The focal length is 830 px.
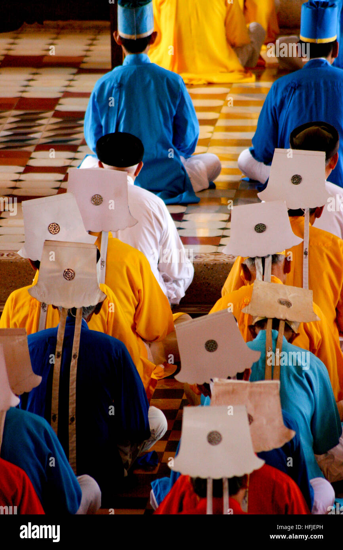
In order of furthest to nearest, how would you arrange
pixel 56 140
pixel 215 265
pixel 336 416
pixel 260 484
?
pixel 56 140 > pixel 215 265 > pixel 336 416 > pixel 260 484

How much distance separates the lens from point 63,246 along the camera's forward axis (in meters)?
2.77

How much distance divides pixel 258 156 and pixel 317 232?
7.52 ft

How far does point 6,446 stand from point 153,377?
4.44 ft

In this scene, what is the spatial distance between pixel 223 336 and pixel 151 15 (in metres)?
3.47

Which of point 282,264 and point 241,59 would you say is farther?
point 241,59

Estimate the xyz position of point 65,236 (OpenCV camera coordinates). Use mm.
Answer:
(-396, -146, 3102)

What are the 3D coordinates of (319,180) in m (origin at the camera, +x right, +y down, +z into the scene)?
(0.61, -0.39, 3.39)

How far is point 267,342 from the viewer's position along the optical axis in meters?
2.65

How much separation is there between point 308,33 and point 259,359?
11.0 feet

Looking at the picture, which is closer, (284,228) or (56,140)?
(284,228)

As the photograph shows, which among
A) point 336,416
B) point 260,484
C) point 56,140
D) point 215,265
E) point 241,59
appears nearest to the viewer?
point 260,484

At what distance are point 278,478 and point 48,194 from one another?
4004 millimetres

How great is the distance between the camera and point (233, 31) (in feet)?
27.7

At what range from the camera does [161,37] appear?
8258mm

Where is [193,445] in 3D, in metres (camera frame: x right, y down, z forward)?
(0.05, 0.41, 1.99)

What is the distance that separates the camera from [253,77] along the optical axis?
8.43 meters

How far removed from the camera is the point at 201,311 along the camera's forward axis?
481 centimetres

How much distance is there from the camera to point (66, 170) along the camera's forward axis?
6410 mm

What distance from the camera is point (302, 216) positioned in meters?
3.57

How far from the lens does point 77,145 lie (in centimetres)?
694

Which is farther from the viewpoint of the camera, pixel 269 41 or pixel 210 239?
pixel 269 41

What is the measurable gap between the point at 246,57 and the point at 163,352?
5708 mm
